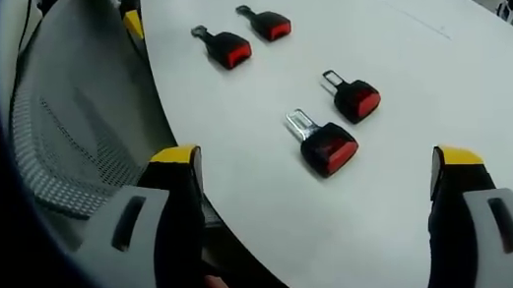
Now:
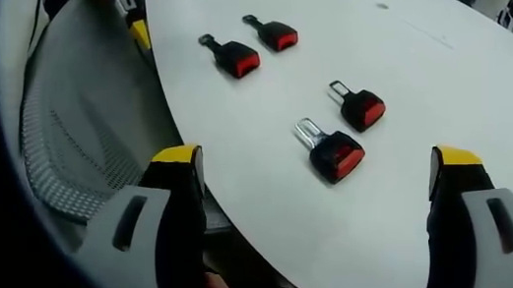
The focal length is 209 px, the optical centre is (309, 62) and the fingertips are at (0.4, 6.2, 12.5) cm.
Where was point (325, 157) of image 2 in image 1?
[316, 150]
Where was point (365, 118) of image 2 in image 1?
[359, 109]
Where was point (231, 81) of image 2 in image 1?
[223, 72]
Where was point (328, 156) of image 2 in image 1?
[319, 149]
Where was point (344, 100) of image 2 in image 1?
[337, 90]
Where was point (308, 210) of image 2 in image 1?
[299, 206]
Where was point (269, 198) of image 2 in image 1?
[259, 192]
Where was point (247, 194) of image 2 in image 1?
[237, 188]
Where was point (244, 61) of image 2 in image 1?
[236, 51]
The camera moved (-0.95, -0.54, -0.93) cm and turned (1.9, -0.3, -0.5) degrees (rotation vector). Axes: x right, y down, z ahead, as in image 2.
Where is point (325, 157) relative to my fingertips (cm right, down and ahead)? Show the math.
In image 1: (316, 150)
Lens distortion: small
With the camera's turn undone = (316, 150) rotated by (-1.9, 0.3, 0.5) degrees = (316, 158)
Parallax in x = 316 - 325 = -9 px, too small to triangulate
Depth: about 21.0 cm
Right of the camera: about 1.8 cm
Down from the camera: about 10.4 cm
Offset = (right, down, depth) - fingertips = (1.8, 10.4, 21.0) - (0.4, 6.2, 12.5) = (1.4, 4.2, 8.5) cm
Is that point where the fingertips would close? no
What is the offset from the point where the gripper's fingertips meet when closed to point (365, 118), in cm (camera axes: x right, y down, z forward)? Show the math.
In image 1: (359, 109)
Lens distortion: small
With the camera's turn undone = (359, 109) rotated by (-1.9, 0.3, 0.5) degrees = (360, 117)
Parallax in x = 360 - 365 = -5 px, too small to triangulate
Depth: about 26.0 cm
Right of the camera: about 7.4 cm
Down from the camera: about 7.4 cm
Offset = (right, down, depth) - fingertips = (7.4, 7.4, 26.0) - (0.4, 6.2, 12.5) = (7.0, 1.2, 13.5) cm
Is that point where the fingertips would close? no
